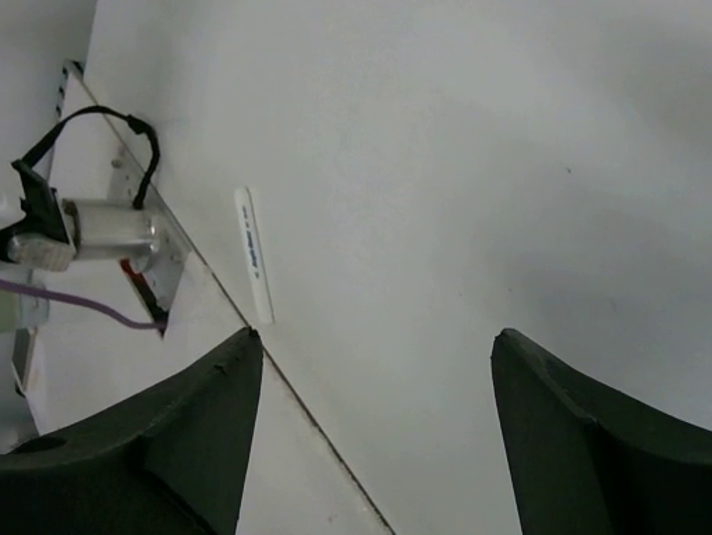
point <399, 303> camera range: 14.5 in
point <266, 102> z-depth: 18.1 in
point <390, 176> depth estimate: 14.4 in
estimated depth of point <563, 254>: 11.1 in
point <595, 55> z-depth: 10.3 in
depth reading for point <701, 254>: 9.3 in
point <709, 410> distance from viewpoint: 9.3 in
